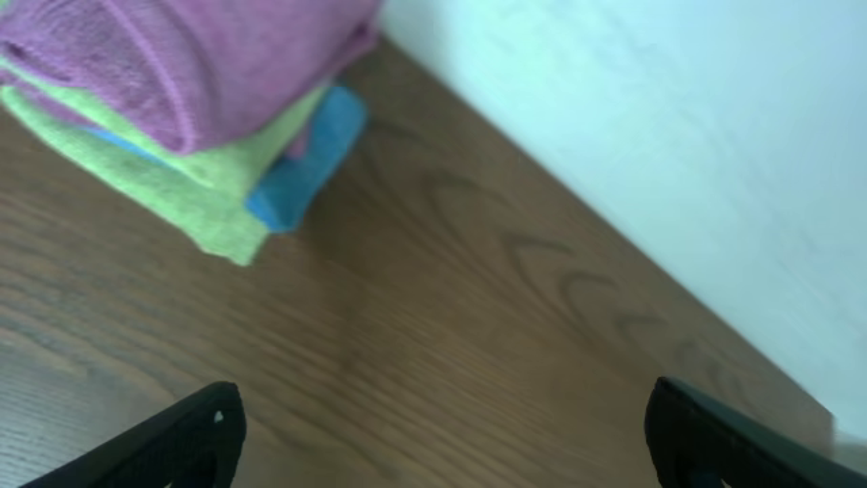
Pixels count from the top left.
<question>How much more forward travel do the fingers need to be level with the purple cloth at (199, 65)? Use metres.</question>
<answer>Approximately 0.163 m</answer>
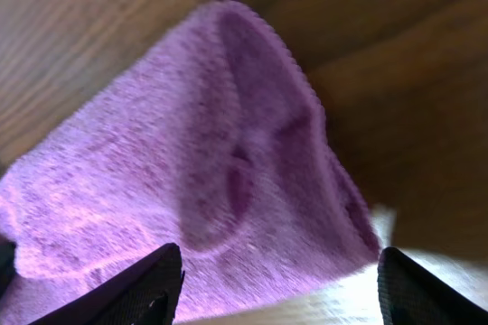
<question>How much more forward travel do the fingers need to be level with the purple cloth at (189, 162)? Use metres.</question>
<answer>Approximately 0.037 m</answer>
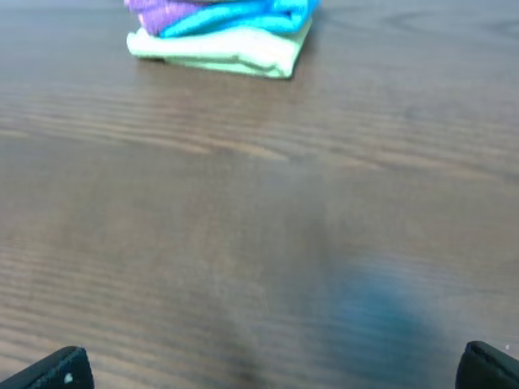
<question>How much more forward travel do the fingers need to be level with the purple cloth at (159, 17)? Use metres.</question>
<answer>Approximately 0.342 m</answer>
